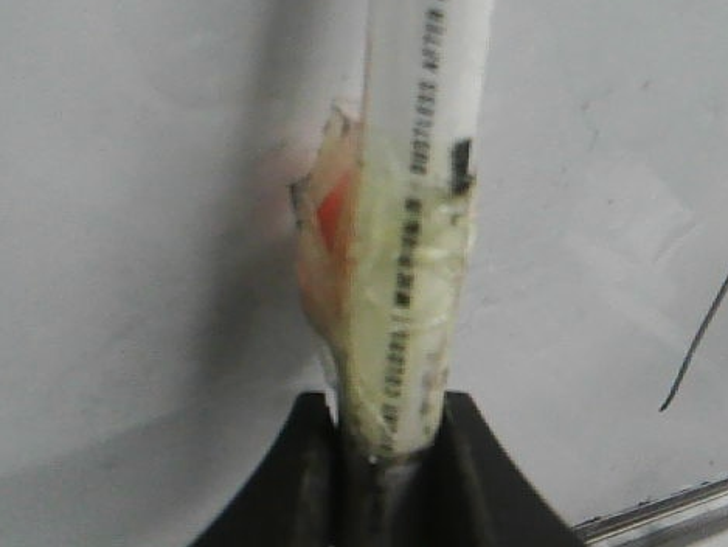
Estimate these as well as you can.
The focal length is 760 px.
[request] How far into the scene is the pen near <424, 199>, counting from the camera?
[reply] It's 89 millimeters away.
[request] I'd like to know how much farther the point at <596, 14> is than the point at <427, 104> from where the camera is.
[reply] Estimated 43 millimeters.
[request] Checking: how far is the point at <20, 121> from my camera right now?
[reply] About 91 millimeters from the camera.
